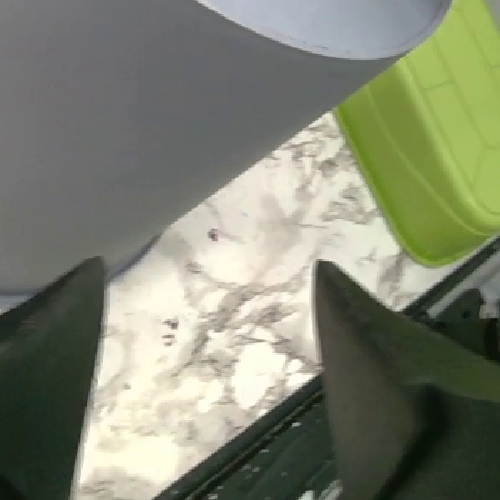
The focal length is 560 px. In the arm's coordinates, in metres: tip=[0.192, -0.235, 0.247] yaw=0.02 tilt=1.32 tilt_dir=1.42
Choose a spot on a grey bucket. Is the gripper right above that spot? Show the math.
Grey bucket: at (66, 42)
Where the gripper would land: (1, 361)
Error right in the image ≈ -0.046 m, ignoring height (the point only appears right of the landing spot because of the viewpoint)
Error up in the image ≈ 0.054 m
Image right, in the arm's axes = (cos(yaw), sin(yaw)) = (cos(0.02), sin(0.02)) = (1.000, 0.020)
Image up, in the arm's axes = (-sin(yaw), cos(yaw)) = (-0.020, 1.000)
Move = error right × image right + error up × image up = -0.046 × (1.000, 0.020) + 0.054 × (-0.020, 1.000) = (-0.047, 0.053) m
Goal = tip + move = (0.192, -0.235) + (-0.047, 0.053) = (0.145, -0.182) m
Distance to move = √((-0.047)² + 0.053²) = 0.071 m
Lined up (within 0.02 m)? 0.071 ≥ 0.02, so no
